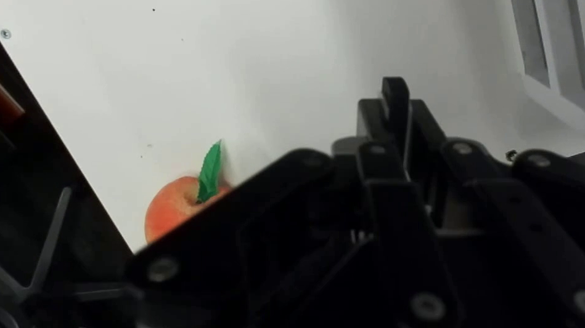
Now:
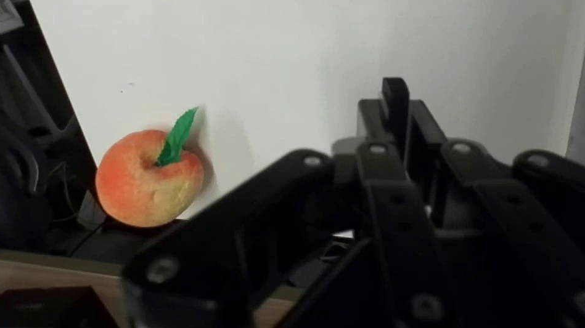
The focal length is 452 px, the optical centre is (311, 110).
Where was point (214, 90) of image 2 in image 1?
[229, 122]
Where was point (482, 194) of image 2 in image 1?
on the gripper
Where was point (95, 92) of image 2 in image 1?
[116, 166]
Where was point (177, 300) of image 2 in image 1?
on the gripper
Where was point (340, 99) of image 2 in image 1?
[339, 89]
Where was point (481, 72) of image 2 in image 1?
[441, 27]
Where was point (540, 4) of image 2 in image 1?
out of view
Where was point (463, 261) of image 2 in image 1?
on the gripper
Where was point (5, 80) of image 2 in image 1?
out of view
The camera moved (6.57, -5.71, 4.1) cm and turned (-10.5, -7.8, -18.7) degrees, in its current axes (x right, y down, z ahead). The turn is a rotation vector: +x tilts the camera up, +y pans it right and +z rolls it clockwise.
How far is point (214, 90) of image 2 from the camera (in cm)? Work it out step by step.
Same point in image 1: (229, 122)
Lens distortion: small
Corrected for the turn = (229, 122) rotated by (10.5, 7.8, 18.7) degrees = (304, 23)
Disparity in x = 304 − 214 = 90 px
Pixels from centre = 304 − 311 = -7 px
Depth = (focal length × move right − pixels from centre × move ahead) / disparity = (452 × 6.57 − (-7) × 4.1) / 90 = (2969.64 − (-28.7)) / 90 = 2998.34 / 90 = 33.3 cm
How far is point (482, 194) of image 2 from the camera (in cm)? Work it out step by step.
Same point in image 1: it moves with the camera, so can't triangulate
Depth by eye ≈ 9.8 cm
